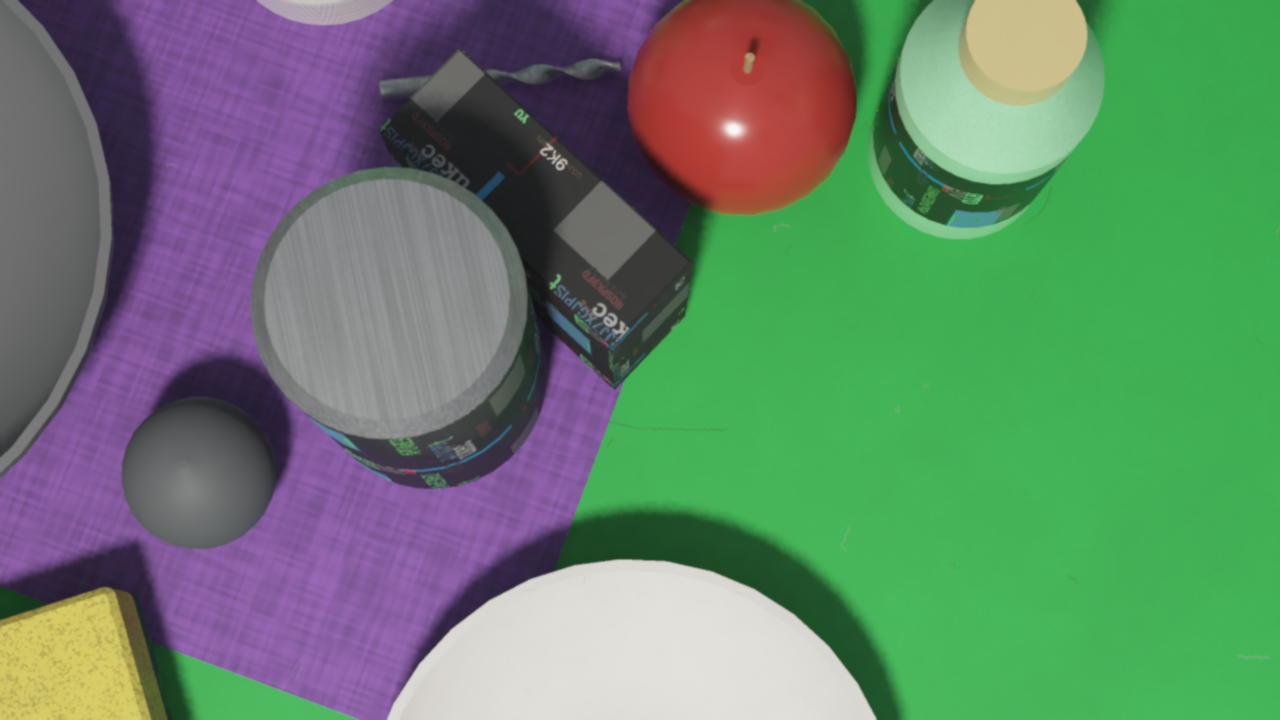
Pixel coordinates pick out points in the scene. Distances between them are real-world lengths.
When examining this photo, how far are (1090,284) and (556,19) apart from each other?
17.9 centimetres

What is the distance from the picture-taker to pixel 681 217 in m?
0.620

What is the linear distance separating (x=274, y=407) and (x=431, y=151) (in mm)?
109

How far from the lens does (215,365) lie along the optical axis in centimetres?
61.2

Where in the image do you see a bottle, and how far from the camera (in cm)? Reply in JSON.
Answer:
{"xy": [983, 111], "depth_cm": 53.1}

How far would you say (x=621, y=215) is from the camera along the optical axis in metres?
0.541

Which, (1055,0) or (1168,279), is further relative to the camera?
(1168,279)

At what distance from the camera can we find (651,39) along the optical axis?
58.3 centimetres

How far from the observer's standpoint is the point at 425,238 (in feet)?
1.620

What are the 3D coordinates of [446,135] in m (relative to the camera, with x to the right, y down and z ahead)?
(-0.051, -0.059, 0.544)

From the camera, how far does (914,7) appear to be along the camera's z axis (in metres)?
0.633

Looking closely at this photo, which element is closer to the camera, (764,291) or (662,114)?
(662,114)

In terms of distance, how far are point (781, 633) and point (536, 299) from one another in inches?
4.52

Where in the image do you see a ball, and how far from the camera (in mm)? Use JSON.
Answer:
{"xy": [199, 473], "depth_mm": 564}

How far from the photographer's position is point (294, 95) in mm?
626

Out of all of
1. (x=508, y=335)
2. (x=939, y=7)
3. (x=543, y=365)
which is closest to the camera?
(x=508, y=335)

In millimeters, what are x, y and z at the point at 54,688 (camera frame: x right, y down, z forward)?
(-159, 89, 566)

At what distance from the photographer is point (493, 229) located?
49.5 centimetres

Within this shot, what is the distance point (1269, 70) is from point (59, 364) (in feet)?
1.207
